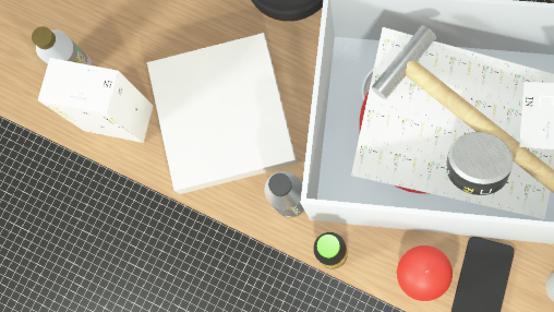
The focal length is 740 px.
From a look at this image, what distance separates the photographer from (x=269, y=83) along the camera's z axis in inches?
44.59

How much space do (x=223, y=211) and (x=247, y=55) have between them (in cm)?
24.2

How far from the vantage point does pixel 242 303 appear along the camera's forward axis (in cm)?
202.1

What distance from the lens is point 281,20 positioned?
1182 millimetres

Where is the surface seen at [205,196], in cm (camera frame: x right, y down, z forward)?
(-10.9, 6.3, 114.2)

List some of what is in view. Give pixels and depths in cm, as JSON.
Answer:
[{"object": "box", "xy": [96, 99], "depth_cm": 101.7}, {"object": "hammer", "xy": [462, 109], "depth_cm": 98.1}, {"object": "bottle", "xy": [58, 46], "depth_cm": 111.0}]

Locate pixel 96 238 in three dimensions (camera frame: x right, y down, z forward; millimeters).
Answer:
(-505, 232, 2110)

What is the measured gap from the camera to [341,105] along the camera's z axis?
1144mm

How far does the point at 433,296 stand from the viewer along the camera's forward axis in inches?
39.92

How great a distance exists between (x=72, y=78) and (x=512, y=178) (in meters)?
0.629

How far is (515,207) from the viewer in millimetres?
1039

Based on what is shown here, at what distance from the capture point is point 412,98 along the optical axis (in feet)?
3.357

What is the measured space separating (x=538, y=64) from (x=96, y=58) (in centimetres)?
69.7

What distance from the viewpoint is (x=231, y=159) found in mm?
1114
